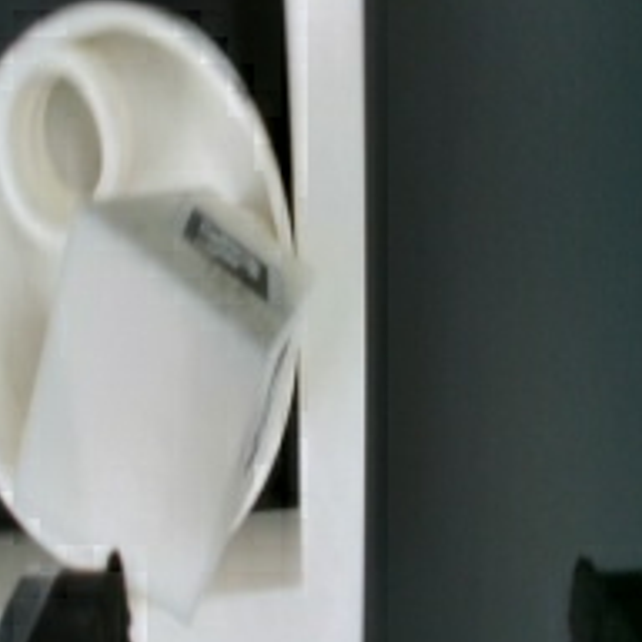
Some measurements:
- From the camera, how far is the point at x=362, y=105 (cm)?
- I'd say 14.8 centimetres.
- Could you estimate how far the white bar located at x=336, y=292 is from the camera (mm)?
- Estimated at 157 millimetres.
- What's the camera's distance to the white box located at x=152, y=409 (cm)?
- That's 9.3 centimetres.
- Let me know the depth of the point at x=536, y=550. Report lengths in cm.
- Maybe 21.5 centimetres.
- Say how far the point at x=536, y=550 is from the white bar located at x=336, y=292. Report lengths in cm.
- It's about 11.6 centimetres.
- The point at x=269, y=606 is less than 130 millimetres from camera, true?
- No.
